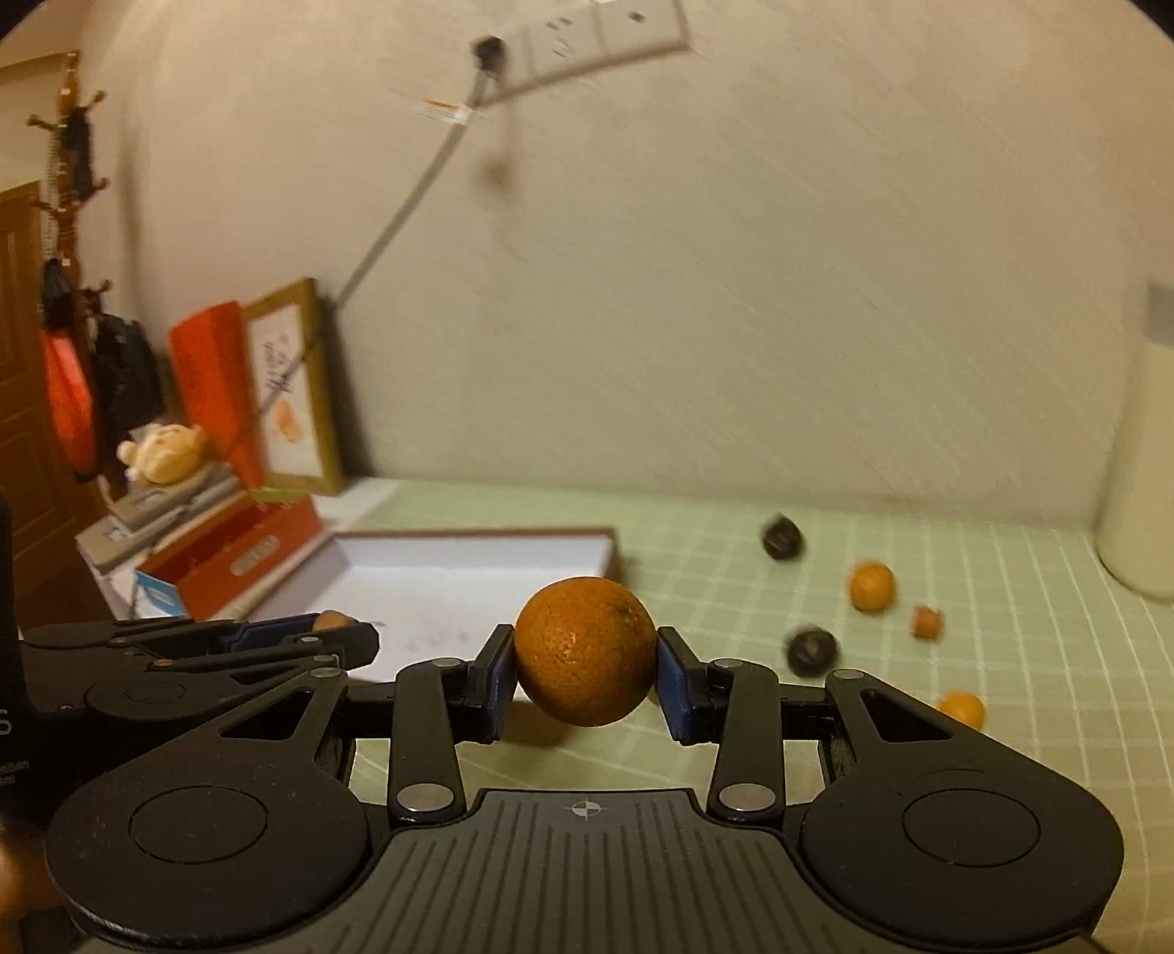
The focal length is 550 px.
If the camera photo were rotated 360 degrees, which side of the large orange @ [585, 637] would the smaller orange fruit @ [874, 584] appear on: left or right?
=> right
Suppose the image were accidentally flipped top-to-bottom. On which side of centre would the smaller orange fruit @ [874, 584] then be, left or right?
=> right
